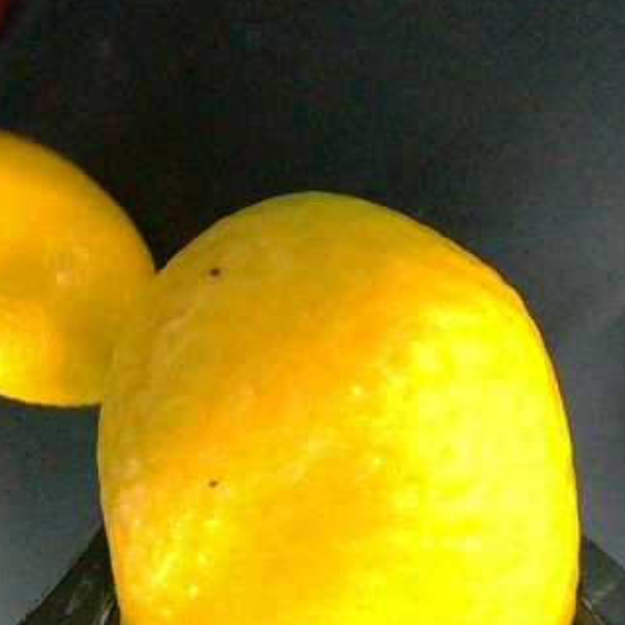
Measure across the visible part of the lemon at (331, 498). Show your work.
Real span ≈ 4.7 cm
Opposite edges: (101, 498), (576, 498)
Span in pixels = 576 - 101 = 475 px
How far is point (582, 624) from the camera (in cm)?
7.6
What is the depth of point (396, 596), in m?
0.068
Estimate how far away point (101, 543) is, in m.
0.083
